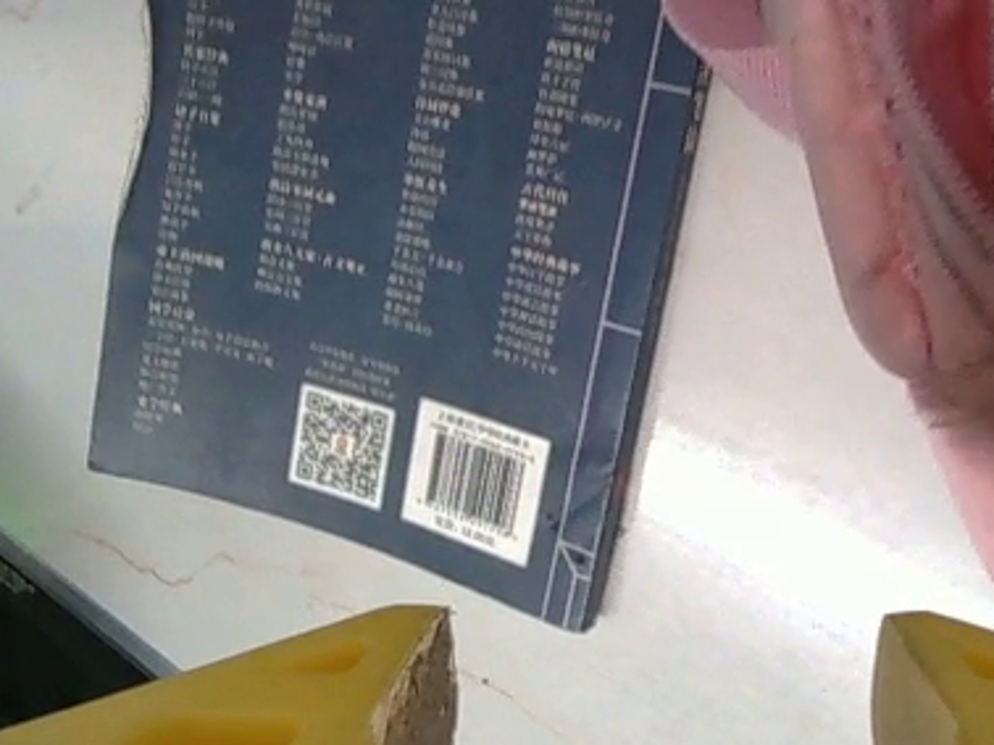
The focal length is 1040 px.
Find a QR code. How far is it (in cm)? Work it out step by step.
Location: (343, 440)
Endpoints: (296, 438), (387, 456)
Span in pixels = sqrt((387 - 296)^2 + (456 - 438)^2) = 93 px
Physical span: about 2.3 cm
Distance from the camera = focal length * physical span / span in pixels = 1040 * 2.3 / 93 = 25.7 cm
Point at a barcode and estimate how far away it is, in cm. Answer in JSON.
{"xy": [482, 480], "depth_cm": 23.2}
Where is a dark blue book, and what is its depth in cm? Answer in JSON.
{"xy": [432, 132], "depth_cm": 22.3}
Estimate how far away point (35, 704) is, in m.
0.299
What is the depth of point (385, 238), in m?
0.230
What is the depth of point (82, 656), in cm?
29.2
